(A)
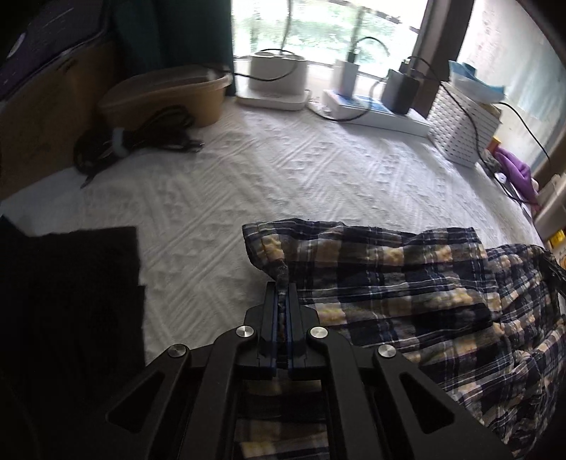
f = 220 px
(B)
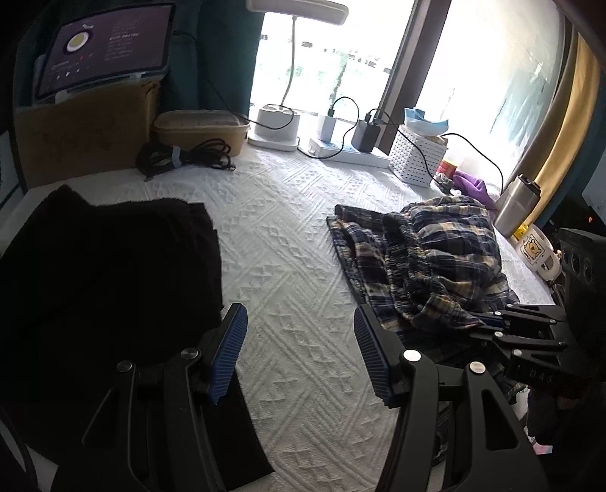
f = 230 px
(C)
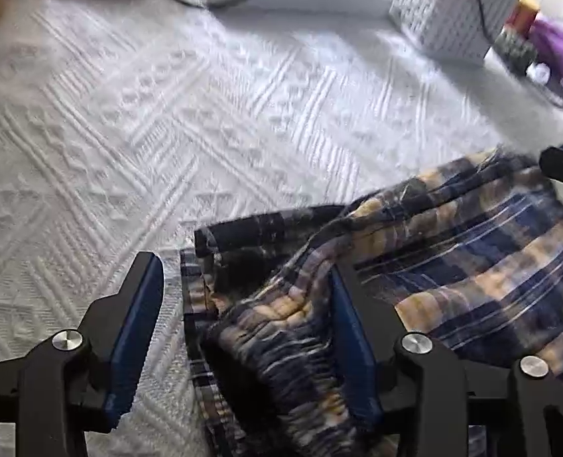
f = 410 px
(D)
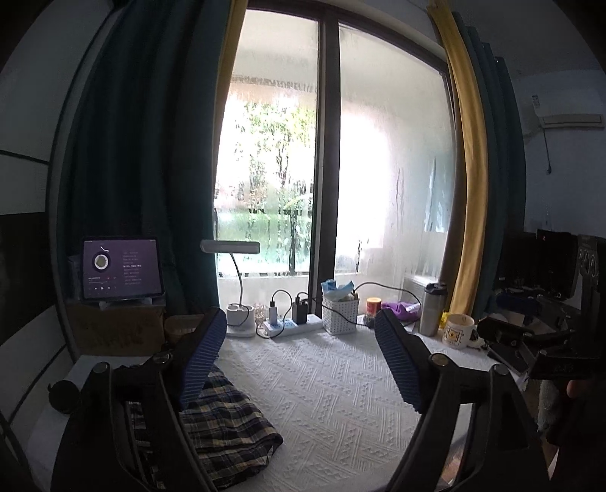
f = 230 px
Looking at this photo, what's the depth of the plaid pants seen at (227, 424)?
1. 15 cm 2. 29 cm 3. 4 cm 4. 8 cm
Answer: 2
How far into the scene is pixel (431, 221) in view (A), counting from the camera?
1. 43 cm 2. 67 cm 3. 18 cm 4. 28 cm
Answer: 3
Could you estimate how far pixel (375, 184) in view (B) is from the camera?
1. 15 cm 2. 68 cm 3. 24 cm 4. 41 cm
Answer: 4
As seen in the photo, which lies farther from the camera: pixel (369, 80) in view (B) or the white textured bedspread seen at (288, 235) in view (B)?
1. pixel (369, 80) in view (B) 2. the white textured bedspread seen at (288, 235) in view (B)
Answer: 1
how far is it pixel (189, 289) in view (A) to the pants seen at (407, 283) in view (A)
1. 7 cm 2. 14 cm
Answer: 2
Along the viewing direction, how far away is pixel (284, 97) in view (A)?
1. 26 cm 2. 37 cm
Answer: 1
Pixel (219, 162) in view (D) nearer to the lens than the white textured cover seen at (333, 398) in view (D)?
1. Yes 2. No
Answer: 2
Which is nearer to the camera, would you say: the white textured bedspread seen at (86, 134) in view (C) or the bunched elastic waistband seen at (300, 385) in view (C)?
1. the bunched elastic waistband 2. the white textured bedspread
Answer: 1
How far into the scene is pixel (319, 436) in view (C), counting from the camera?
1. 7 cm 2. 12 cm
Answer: 2
